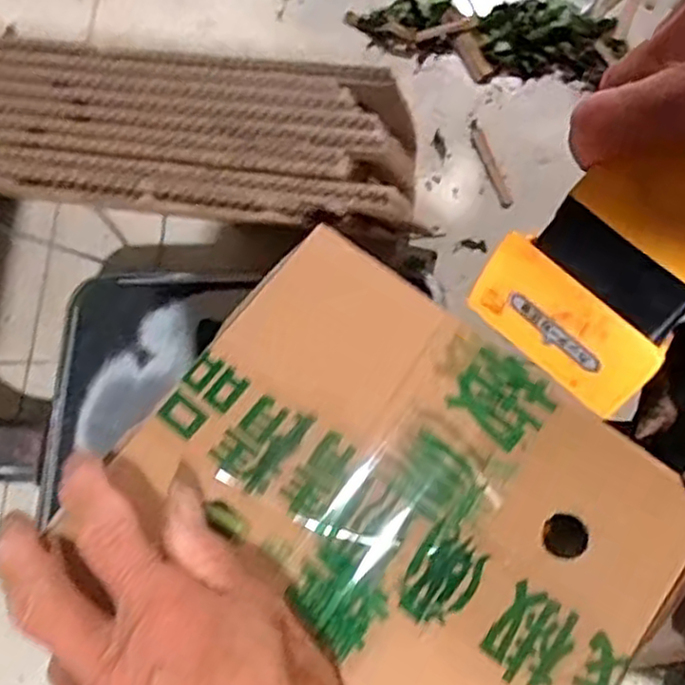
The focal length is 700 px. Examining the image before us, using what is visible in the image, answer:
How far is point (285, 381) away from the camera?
0.982 ft

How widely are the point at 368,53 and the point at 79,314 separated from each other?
0.430 m

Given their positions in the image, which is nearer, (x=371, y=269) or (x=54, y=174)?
(x=371, y=269)

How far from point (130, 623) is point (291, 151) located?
0.244 m

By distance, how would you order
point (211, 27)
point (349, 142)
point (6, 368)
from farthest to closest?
point (211, 27) → point (6, 368) → point (349, 142)

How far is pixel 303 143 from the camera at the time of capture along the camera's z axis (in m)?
0.384

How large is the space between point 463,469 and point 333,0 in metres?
0.699

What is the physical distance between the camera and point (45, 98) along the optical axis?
408mm

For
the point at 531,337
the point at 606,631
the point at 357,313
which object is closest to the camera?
the point at 531,337

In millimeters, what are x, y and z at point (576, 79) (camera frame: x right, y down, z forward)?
(253, -285, 743)

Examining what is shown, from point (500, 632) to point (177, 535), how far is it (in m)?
0.126

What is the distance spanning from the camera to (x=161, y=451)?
11.62 inches

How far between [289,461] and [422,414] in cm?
5.8

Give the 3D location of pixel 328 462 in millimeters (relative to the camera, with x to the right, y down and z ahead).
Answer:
(-5, 49, 289)

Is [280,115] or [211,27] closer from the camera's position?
[280,115]

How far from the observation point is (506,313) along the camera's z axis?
233 millimetres

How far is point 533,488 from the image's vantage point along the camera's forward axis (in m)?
0.279

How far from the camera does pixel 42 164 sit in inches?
15.15

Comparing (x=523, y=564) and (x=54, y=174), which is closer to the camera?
(x=523, y=564)

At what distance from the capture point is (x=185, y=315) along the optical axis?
2.045ft

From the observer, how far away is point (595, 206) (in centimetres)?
23.3

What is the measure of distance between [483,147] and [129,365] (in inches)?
16.56

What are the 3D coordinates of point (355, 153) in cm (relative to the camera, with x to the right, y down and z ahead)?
(0.8, -10.2, 38.0)
